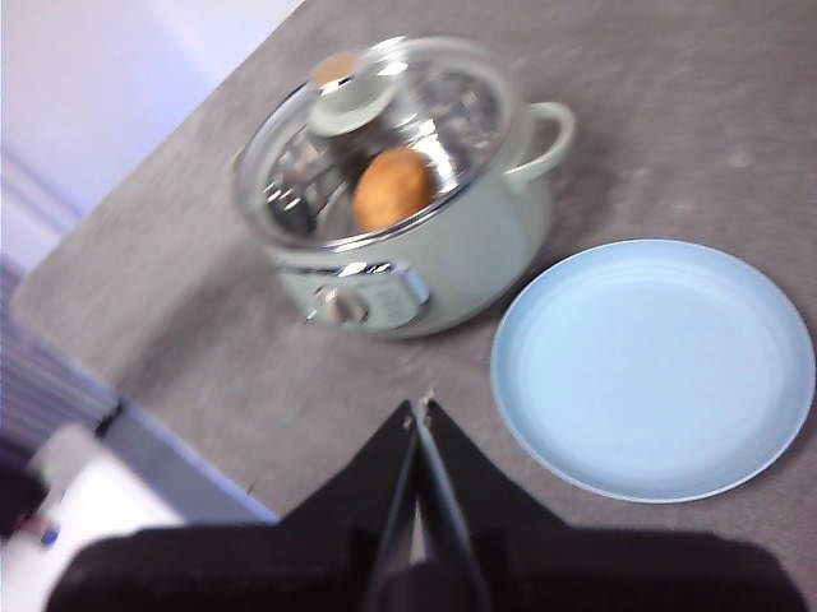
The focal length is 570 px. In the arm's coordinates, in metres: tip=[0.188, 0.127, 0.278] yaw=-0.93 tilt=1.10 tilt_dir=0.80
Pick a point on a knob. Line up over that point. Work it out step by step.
Knob: pixel (338, 305)
Where the gripper would land: below the picture
Offset right in the picture ≈ -0.116 m
Offset up in the picture ≈ 0.205 m
Picture right, in the arm's axes = (cos(yaw), sin(yaw)) = (cos(-0.93), sin(-0.93)) = (0.598, -0.802)
Picture up, in the arm's axes = (-sin(yaw), cos(yaw)) = (0.802, 0.598)
Move = offset right * picture right + offset up * picture up = -0.116 * (0.598, -0.802) + 0.205 * (0.802, 0.598) = (0.095, 0.216) m
Goal = tip + move = (0.188, 0.127) + (0.095, 0.216) = (0.283, 0.343) m
Distance to move = sqrt(0.095^2 + 0.216^2) = 0.236 m
Already lined up (within 0.02 m)? 0.236 >= 0.02, so no
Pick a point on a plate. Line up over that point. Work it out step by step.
Plate: pixel (654, 362)
Where the gripper would land: below the picture
Offset right in the picture ≈ 0.094 m
Offset up in the picture ≈ 0.163 m
Picture right, in the arm's axes = (cos(yaw), sin(yaw)) = (cos(-0.93), sin(-0.93)) = (0.598, -0.802)
Picture up, in the arm's axes = (-sin(yaw), cos(yaw)) = (0.802, 0.598)
Move = offset right * picture right + offset up * picture up = 0.094 * (0.598, -0.802) + 0.163 * (0.802, 0.598) = (0.187, 0.022) m
Goal = tip + move = (0.188, 0.127) + (0.187, 0.022) = (0.375, 0.149) m
Distance to move = sqrt(0.187^2 + 0.022^2) = 0.188 m
Already lined up (within 0.02 m)? 0.188 >= 0.02, so no
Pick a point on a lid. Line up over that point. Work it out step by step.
Lid: pixel (438, 96)
Where the gripper would land: below the picture
Offset right in the picture ≈ -0.027 m
Offset up in the picture ≈ 0.398 m
Picture right, in the arm's axes = (cos(yaw), sin(yaw)) = (cos(-0.93), sin(-0.93)) = (0.598, -0.802)
Picture up, in the arm's axes = (-sin(yaw), cos(yaw)) = (0.802, 0.598)
Move = offset right * picture right + offset up * picture up = -0.027 * (0.598, -0.802) + 0.398 * (0.802, 0.598) = (0.303, 0.260) m
Goal = tip + move = (0.188, 0.127) + (0.303, 0.260) = (0.491, 0.387) m
Distance to move = sqrt(0.303^2 + 0.260^2) = 0.399 m
Already lined up (within 0.02 m)? 0.399 >= 0.02, so no
